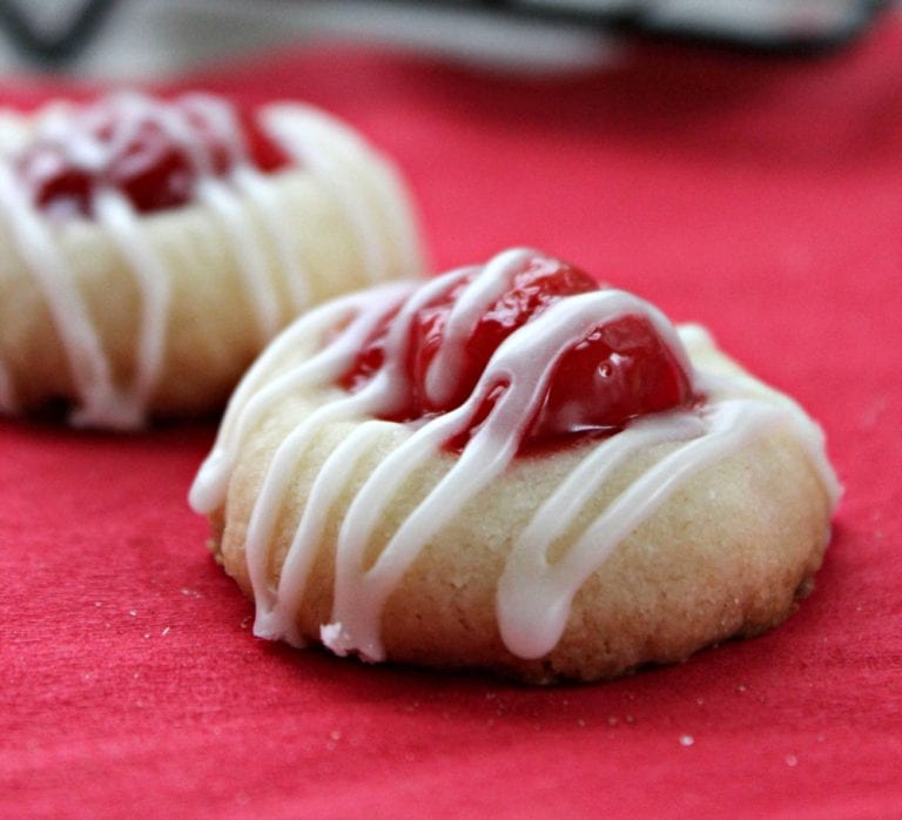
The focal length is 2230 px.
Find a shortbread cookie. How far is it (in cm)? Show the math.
Pixel: (515, 479)
Opposite edges: (204, 465), (834, 498)
Span in the image = √((834 − 204)² + (498 − 465)²) = 631 px
Physical span ≈ 4.9 cm
Depth = focal length × physical span / span in the image = 2230 × 4.9 / 631 = 17.3 cm
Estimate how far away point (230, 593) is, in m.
0.18
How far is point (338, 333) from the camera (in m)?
0.19
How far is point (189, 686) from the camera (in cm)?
16.9
